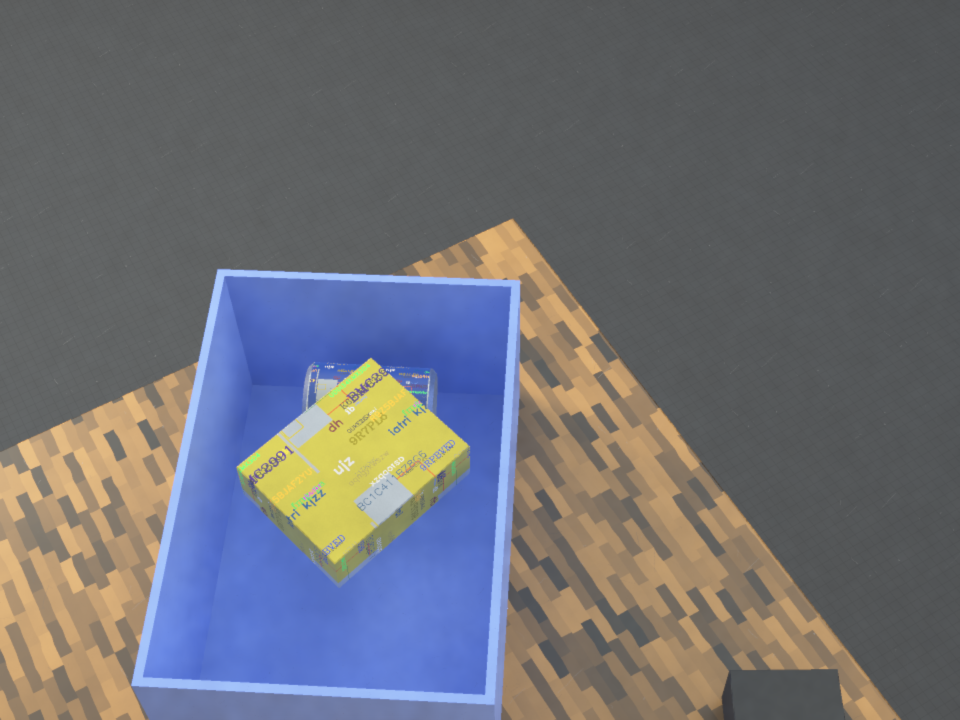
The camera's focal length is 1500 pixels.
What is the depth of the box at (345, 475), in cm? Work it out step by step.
Physical size ≈ 14.8 cm
Opposite edges: (283, 531), (424, 407)
Size in the image = √((424 − 283)² + (531 − 407)²) = 188 px
Depth = focal length × physical size / size in the image = 1500 × 14.8 / 188 = 118.1 cm
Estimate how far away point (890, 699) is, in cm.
207.6
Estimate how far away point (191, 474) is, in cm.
119.5
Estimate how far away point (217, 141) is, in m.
2.71
